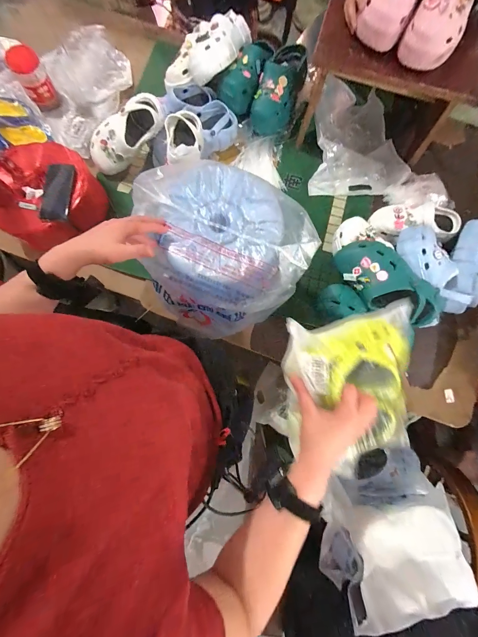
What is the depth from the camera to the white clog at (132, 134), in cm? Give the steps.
Opposite edges: (158, 98), (95, 167)
Physical span parallel to the image plane ≈ 27.3 cm
Span in pixels = √((158 - 95)² + (167 - 98)²) = 93 px
Focal length ≈ 270 px
Distance = focal length · physical span / span in pixels = 270 · 27.3 / 93 = 79.3 cm
